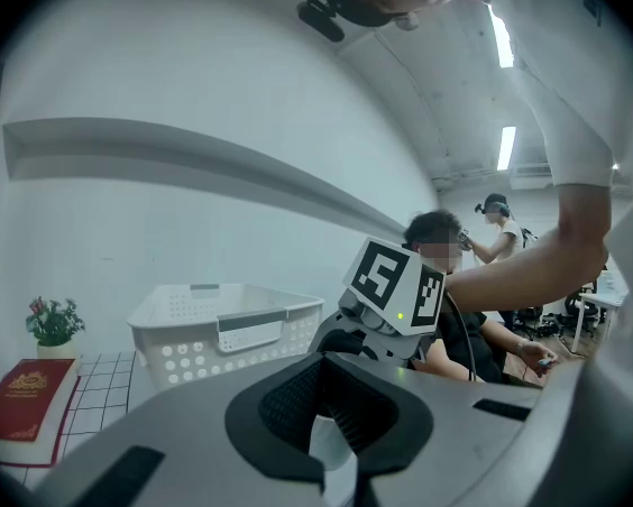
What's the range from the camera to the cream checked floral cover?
This photo doesn't show any cream checked floral cover.
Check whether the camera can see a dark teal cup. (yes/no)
No
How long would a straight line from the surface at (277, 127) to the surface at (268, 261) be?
Roughly 61.4 cm
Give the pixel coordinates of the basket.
(223, 333)
